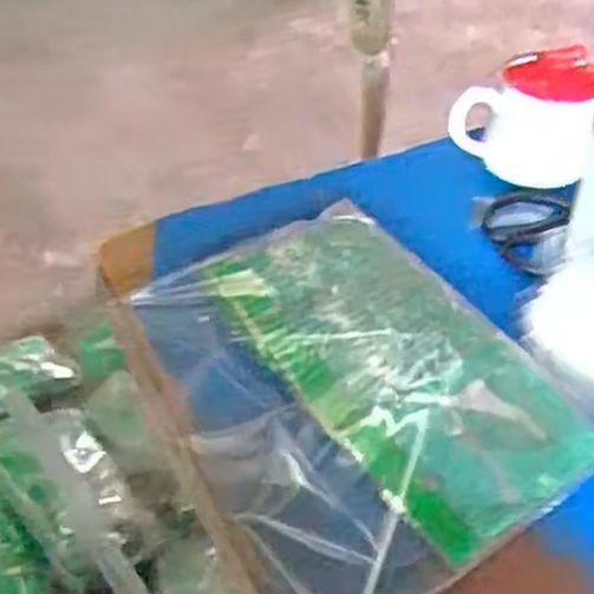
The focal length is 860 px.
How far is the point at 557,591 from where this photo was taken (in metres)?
0.468

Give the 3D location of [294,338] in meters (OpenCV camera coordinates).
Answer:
(-0.001, 0.028, 0.591)

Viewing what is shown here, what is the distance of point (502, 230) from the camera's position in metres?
0.689

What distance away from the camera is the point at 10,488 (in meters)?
1.296

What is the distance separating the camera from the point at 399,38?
2.127m

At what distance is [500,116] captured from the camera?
0.703 meters

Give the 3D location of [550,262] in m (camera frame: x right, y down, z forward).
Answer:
(0.186, -0.025, 0.617)

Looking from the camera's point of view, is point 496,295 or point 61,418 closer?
point 496,295

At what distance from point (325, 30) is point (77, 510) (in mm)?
1388

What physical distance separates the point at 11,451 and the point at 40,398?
137 millimetres

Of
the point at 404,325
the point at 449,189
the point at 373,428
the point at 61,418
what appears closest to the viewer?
the point at 373,428

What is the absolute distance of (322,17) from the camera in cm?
211.2

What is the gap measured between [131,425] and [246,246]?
0.780m

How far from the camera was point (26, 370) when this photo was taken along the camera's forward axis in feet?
4.956

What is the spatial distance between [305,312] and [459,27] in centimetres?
169.9

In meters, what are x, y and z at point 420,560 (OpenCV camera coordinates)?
(0.069, 0.147, 0.477)

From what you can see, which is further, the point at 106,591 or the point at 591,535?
the point at 106,591

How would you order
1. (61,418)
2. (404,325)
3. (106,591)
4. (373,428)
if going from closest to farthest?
1. (373,428)
2. (404,325)
3. (106,591)
4. (61,418)

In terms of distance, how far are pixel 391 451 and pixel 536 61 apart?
1.190ft

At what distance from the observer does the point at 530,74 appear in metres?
0.696

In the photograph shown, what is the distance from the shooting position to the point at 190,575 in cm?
115.3

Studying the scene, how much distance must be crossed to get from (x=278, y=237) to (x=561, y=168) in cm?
25.5
